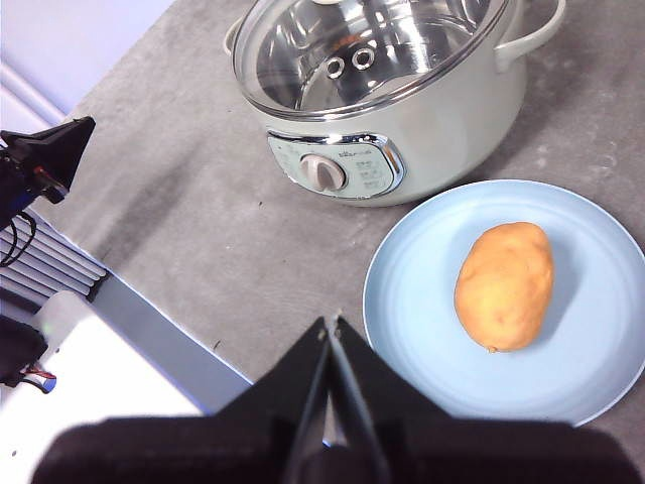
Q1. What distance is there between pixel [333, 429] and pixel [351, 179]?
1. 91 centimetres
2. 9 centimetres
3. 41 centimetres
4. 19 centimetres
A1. 4

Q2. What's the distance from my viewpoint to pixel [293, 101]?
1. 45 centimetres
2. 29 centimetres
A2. 1

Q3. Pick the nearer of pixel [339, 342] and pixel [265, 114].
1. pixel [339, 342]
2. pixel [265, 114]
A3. 1

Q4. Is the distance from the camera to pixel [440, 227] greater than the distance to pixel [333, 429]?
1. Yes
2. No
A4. 1

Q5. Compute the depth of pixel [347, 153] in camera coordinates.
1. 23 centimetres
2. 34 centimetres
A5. 2

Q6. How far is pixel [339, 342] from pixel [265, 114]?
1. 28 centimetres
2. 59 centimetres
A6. 1

